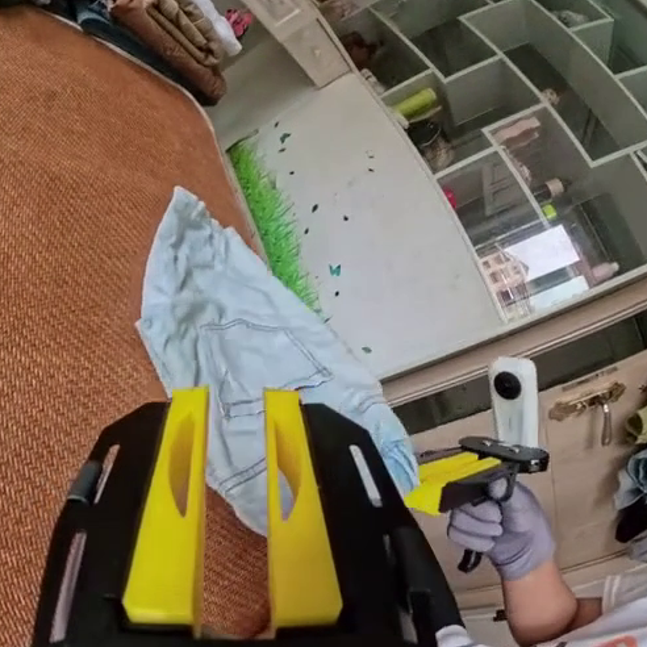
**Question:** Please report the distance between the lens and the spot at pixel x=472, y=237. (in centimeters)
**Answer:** 212.2 cm.

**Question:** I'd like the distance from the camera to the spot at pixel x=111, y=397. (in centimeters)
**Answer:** 36.0 cm.

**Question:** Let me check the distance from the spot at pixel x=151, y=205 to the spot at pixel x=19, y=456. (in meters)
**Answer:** 0.488 m.

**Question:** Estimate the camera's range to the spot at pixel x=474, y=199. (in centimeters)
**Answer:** 214.9 cm.

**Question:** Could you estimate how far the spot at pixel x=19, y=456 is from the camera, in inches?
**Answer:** 9.3 in.

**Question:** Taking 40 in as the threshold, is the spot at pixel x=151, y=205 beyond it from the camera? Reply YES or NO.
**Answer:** NO.

